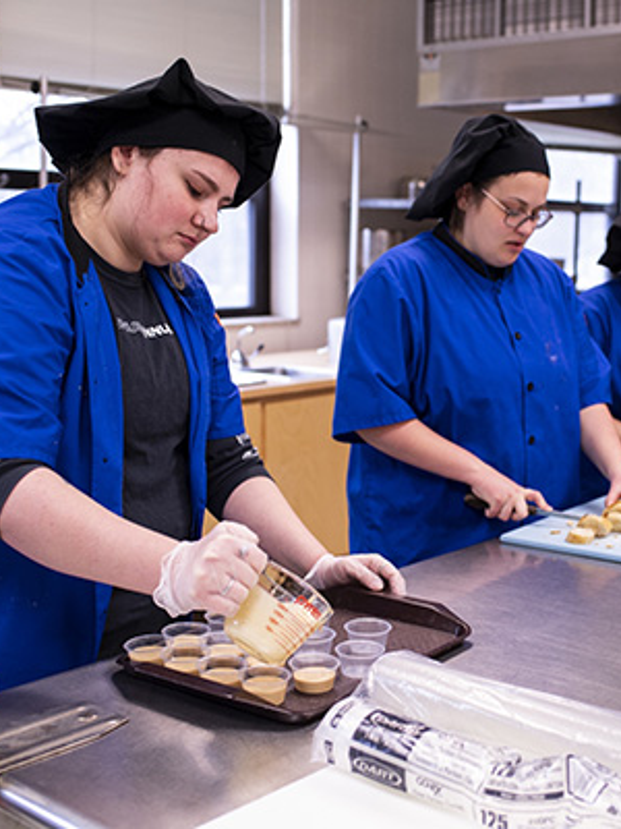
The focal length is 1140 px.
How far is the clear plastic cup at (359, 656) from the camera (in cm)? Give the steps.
Opposite edges: (334, 652), (385, 652)
Real span: about 6.5 cm
Span in the image = 385 - 334 = 51 px
Distance = focal length * real span / span in the image = 1140 * 6.5 / 51 = 145.3 cm
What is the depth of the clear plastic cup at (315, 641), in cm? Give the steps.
Opposite edges: (297, 649), (337, 632)
Real span: about 5.6 cm
Span in the image = sqrt((337 - 297)^2 + (649 - 632)^2) = 43 px
Distance = focal length * real span / span in the image = 1140 * 5.6 / 43 = 148.5 cm
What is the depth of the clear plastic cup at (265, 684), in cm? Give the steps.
Opposite edges: (241, 684), (289, 684)
Real span: about 5.9 cm
Span in the image = 289 - 241 = 48 px
Distance = focal length * real span / span in the image = 1140 * 5.9 / 48 = 140.1 cm
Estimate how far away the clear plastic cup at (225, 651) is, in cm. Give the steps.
Opposite edges: (204, 655), (245, 655)
Real span: about 5.1 cm
Span in the image = 245 - 204 = 41 px
Distance = focal length * real span / span in the image = 1140 * 5.1 / 41 = 141.8 cm
